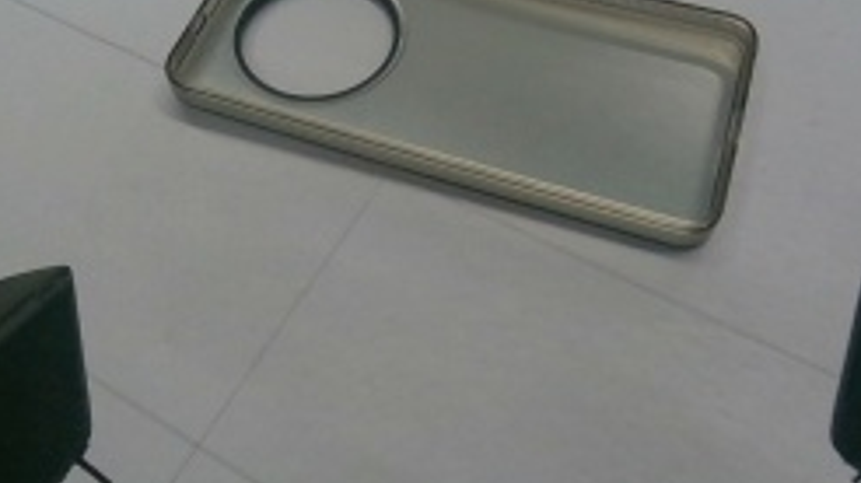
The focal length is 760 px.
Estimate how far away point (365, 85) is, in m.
0.24
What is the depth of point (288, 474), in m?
0.19
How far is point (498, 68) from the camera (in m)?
0.24
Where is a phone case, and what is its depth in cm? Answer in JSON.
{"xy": [470, 75], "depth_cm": 23.8}
